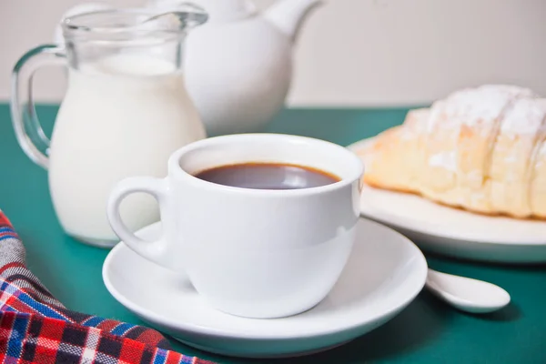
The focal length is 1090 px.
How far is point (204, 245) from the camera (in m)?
0.466
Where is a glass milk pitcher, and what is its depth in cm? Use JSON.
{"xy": [109, 113], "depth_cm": 54.9}
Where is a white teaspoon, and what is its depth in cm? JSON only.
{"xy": [467, 292], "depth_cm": 50.8}
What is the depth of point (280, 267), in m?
0.464
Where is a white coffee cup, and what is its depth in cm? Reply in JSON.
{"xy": [251, 225], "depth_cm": 45.5}
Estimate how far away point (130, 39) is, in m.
0.546
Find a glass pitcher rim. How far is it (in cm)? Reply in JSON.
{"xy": [88, 30], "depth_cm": 53.5}
